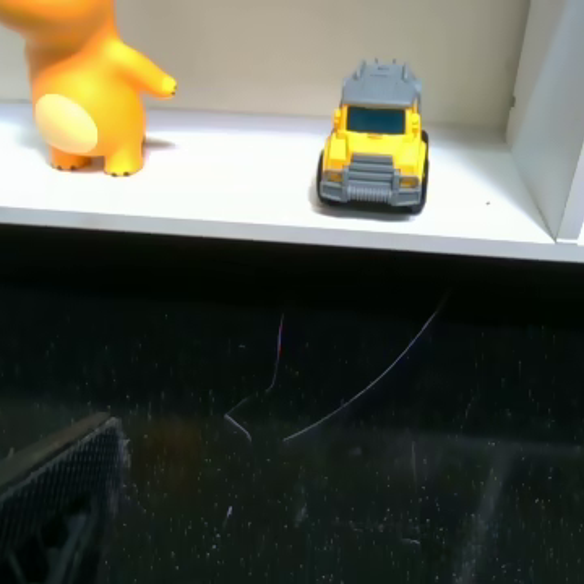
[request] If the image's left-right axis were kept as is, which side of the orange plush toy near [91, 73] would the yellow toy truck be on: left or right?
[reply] right
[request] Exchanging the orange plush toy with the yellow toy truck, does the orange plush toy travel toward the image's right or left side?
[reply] right
